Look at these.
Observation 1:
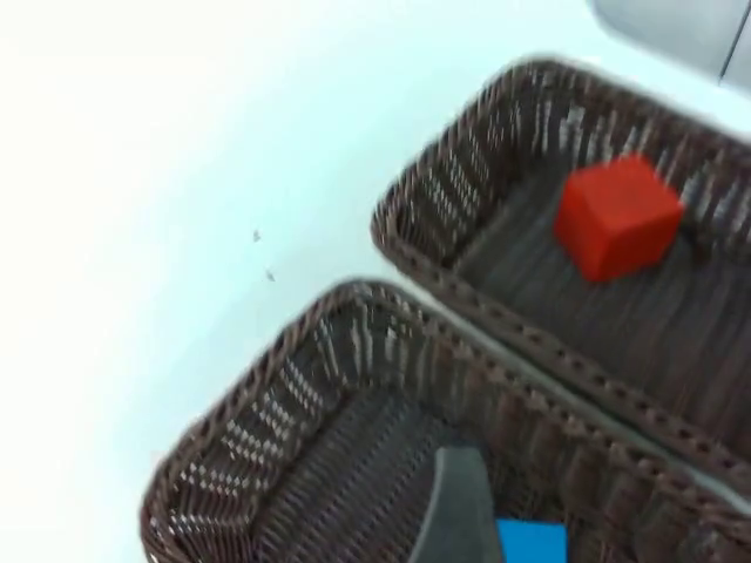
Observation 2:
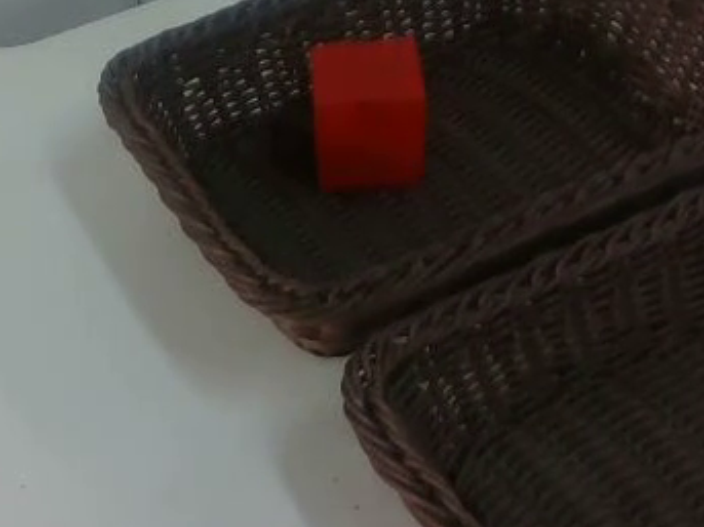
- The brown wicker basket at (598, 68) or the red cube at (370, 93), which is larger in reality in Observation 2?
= brown wicker basket
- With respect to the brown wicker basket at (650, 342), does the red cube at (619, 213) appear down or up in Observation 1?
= up
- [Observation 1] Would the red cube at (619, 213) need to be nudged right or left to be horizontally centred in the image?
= left
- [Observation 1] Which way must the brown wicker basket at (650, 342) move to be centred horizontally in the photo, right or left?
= left
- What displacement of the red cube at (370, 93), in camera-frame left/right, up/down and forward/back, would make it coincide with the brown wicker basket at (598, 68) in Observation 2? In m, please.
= right 0.127 / up 0.024 / forward 0.082
